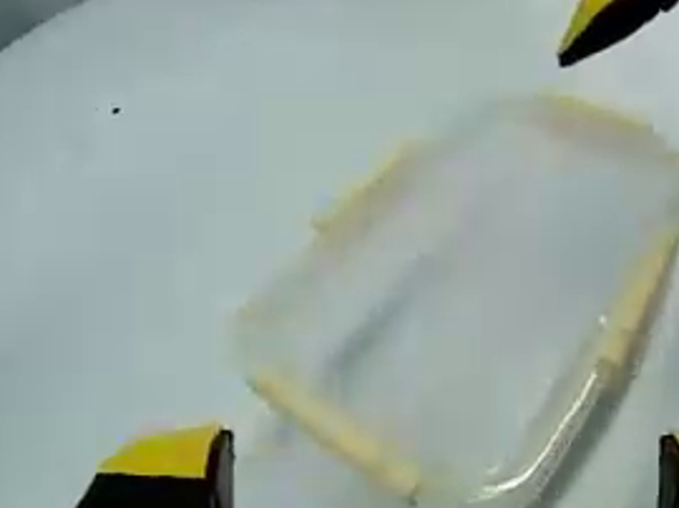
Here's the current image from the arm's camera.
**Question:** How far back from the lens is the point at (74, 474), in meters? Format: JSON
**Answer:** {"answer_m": 0.222}

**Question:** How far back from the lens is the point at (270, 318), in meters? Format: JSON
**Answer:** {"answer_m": 0.265}

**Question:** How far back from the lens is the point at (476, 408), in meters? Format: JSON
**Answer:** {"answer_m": 0.209}

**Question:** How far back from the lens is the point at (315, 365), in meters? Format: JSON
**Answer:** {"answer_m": 0.240}

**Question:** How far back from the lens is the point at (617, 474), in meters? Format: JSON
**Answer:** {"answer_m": 0.173}

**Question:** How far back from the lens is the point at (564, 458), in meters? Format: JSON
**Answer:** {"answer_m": 0.184}

